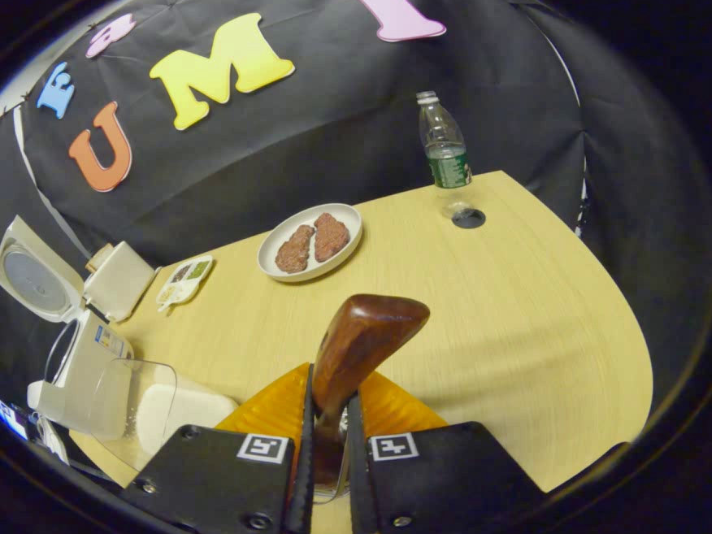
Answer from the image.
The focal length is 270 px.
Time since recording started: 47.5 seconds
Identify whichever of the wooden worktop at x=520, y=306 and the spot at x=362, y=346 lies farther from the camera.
wooden worktop
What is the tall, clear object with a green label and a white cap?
A plastic bottle
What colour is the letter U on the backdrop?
Orange
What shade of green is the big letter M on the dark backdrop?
It's not green; it's yellow
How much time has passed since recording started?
47.5 seconds have passed since recording started.
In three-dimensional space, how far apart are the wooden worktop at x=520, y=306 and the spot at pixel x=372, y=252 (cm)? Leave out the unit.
23.2
